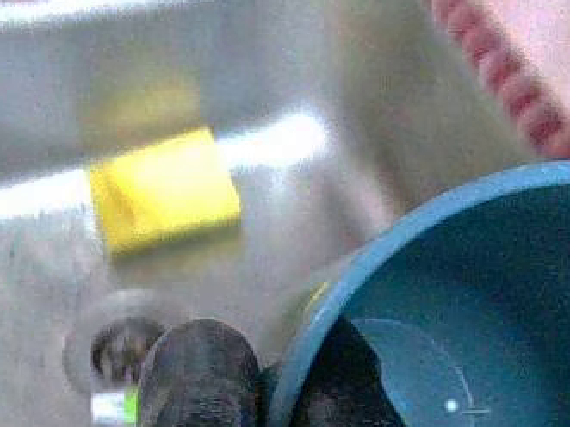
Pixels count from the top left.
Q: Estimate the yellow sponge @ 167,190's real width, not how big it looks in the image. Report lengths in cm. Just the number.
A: 9.1
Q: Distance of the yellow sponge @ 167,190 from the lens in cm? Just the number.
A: 46.7
